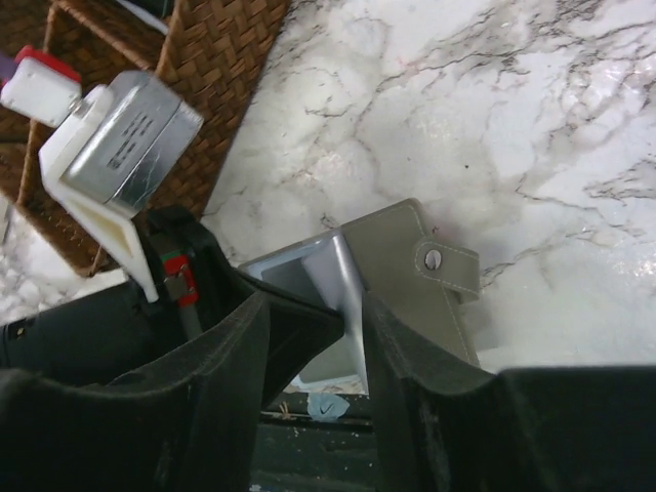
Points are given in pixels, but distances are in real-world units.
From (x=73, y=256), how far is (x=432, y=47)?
27.2 cm

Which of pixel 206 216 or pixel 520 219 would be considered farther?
pixel 206 216

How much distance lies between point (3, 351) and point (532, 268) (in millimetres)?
240

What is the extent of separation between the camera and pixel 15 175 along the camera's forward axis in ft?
1.059

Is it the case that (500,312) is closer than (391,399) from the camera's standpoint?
No

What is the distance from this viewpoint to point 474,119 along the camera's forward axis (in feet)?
0.714

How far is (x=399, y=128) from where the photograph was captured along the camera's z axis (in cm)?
23.7

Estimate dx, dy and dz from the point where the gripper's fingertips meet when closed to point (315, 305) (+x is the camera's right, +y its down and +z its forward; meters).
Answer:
(-0.003, 0.013, 0.081)

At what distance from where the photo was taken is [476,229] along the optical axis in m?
0.228

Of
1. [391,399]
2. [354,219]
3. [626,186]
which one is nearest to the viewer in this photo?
[391,399]

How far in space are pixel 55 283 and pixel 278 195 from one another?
31.6 centimetres

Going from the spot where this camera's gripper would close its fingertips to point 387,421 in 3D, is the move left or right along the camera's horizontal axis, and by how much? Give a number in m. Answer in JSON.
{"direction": "right", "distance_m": 0.017}

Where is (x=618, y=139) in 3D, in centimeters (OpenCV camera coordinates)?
(13.8, -5.2, 19.0)

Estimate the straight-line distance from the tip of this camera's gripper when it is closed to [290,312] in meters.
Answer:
0.064

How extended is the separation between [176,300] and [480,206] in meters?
0.165

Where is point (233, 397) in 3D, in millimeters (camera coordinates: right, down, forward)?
(-22, 33, 88)

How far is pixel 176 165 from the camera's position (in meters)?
0.264

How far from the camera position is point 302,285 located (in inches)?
10.63

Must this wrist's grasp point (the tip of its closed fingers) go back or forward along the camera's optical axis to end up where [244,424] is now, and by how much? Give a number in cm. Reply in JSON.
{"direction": "back", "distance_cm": 4.9}

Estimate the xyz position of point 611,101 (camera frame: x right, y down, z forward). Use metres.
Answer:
(0.133, -0.069, 0.189)

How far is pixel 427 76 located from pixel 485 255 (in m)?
0.106

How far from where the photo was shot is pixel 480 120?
21.7cm

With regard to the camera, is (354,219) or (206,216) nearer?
(354,219)

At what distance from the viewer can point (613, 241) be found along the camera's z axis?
19.8 centimetres

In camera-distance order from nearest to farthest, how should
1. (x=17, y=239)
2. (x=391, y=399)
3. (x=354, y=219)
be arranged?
(x=391, y=399), (x=354, y=219), (x=17, y=239)

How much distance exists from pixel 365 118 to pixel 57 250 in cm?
23.3

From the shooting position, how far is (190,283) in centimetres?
15.0
